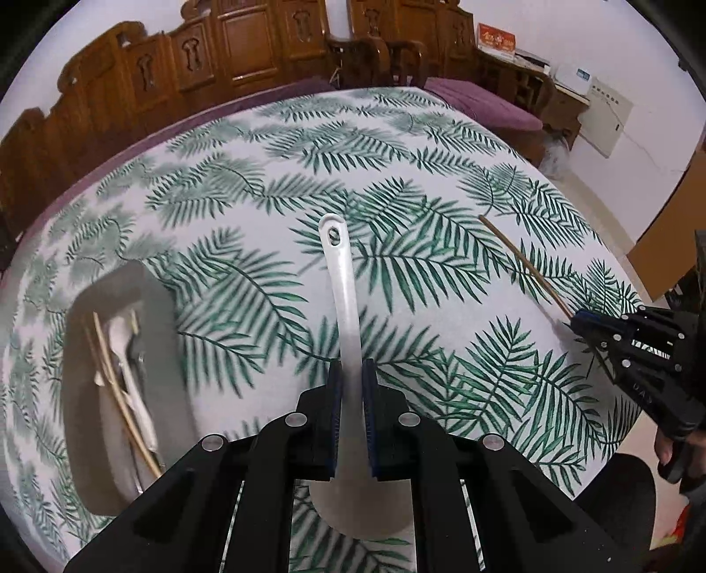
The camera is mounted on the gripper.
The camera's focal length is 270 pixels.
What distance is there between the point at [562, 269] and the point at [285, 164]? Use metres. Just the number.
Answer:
0.377
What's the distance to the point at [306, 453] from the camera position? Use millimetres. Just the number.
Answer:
69
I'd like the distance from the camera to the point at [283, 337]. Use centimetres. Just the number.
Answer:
20.8
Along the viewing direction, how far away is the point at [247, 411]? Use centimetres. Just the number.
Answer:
17.8
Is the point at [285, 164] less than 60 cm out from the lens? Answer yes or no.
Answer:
Yes.
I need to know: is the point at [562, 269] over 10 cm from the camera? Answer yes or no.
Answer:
Yes.
